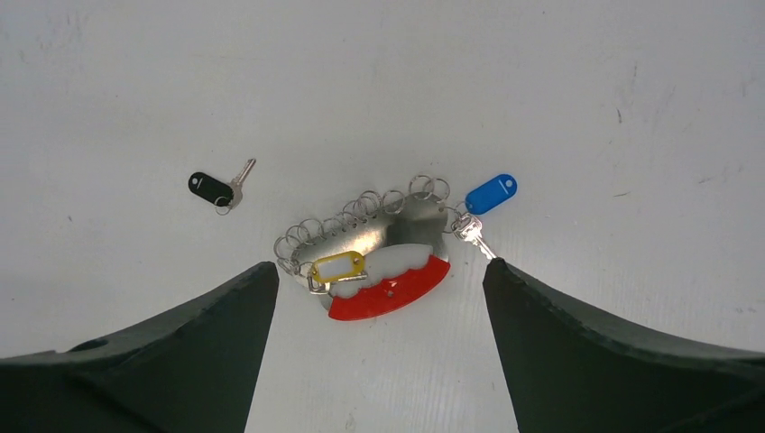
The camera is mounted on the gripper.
Which way, right or left, would I slide the gripper in a photo edit to move it away from the blue-headed key near (498, 189)?
Left.
Answer false or true: in the wrist camera view, the gripper is to the right of the blue-headed key near (498, 189).
False.
